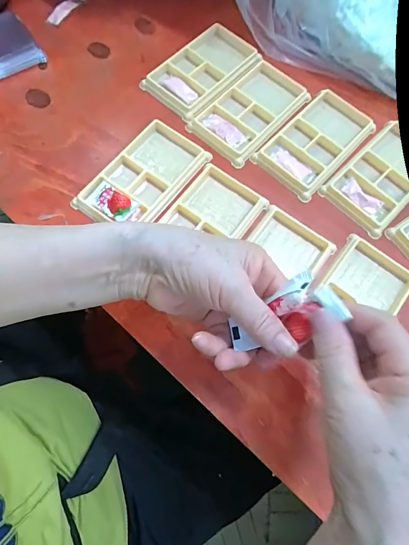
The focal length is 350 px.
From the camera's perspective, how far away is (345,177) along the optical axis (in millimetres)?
379

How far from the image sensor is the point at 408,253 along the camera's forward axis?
0.362m

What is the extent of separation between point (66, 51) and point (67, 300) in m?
0.351

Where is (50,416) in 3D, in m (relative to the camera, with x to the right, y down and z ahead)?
(-0.139, 0.129, 0.315)

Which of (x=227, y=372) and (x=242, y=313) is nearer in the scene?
(x=242, y=313)

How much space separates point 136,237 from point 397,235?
27.9 centimetres

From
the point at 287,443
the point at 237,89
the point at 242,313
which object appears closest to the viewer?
the point at 242,313

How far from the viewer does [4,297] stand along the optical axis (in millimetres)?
244

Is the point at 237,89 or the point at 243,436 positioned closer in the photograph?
the point at 243,436

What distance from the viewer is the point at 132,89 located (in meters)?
0.418

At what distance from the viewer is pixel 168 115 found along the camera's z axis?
15.69 inches

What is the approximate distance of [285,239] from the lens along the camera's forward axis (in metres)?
0.358

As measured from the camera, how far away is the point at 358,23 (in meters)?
0.395

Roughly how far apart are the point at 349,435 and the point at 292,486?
135 mm

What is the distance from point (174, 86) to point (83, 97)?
0.107m

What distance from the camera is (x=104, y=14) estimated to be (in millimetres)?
451

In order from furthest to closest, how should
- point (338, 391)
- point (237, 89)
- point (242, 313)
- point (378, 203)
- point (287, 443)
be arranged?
point (237, 89) → point (378, 203) → point (287, 443) → point (242, 313) → point (338, 391)

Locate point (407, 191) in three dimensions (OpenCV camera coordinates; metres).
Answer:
(0.220, -0.088, 0.379)

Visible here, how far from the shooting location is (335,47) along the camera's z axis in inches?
16.81

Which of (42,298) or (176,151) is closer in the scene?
(42,298)

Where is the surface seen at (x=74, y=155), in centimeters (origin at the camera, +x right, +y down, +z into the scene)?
(-14.2, -12.7, 38.1)

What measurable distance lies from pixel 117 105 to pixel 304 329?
0.337 meters

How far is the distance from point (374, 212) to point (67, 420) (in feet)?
1.219
